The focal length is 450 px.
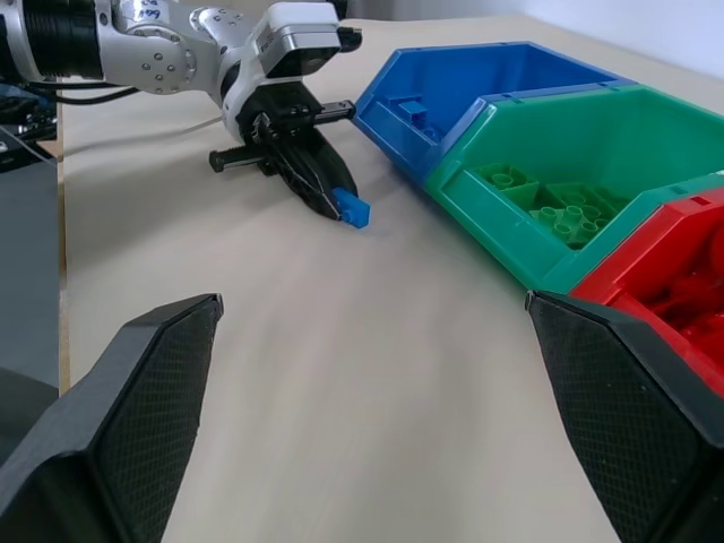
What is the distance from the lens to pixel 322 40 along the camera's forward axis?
26.6 centimetres

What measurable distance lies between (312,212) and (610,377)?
250mm

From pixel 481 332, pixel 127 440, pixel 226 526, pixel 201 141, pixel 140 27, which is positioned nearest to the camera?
pixel 127 440

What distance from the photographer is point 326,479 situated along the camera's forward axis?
0.554 feet

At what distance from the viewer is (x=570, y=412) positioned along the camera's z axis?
0.08 meters

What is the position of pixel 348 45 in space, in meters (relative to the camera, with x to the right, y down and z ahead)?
(-0.004, -0.148, 0.294)

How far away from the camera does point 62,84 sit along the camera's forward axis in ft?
1.18

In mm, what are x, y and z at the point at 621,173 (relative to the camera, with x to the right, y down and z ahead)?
(196, -71, 326)

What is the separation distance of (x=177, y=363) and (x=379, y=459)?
0.12 metres

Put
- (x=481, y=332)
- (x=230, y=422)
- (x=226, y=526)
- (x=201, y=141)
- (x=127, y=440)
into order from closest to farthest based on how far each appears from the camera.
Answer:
(x=127, y=440), (x=226, y=526), (x=230, y=422), (x=481, y=332), (x=201, y=141)

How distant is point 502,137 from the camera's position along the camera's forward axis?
10.91 inches

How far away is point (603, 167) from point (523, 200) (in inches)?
4.21

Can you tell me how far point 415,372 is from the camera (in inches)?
8.25

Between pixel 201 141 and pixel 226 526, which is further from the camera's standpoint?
pixel 201 141

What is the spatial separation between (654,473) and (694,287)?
183 mm

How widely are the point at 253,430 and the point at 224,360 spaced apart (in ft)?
0.13

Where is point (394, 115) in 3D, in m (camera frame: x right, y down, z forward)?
(0.028, -0.113, 0.328)

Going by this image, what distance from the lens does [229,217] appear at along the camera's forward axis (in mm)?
295

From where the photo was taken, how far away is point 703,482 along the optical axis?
0.06 meters

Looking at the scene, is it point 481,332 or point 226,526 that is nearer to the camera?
point 226,526

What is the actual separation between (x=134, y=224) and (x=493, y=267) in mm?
226

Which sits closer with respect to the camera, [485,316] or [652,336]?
[652,336]

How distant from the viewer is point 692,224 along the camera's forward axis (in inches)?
7.44
